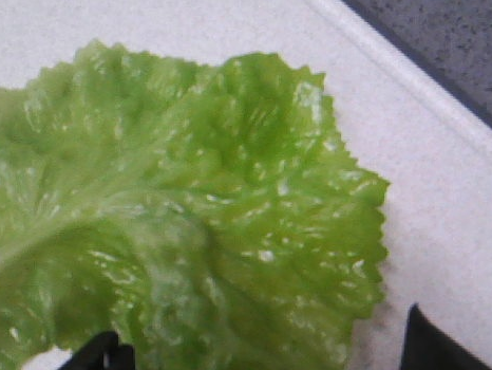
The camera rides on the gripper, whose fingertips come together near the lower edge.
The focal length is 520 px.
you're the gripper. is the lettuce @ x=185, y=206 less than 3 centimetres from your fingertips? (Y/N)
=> N
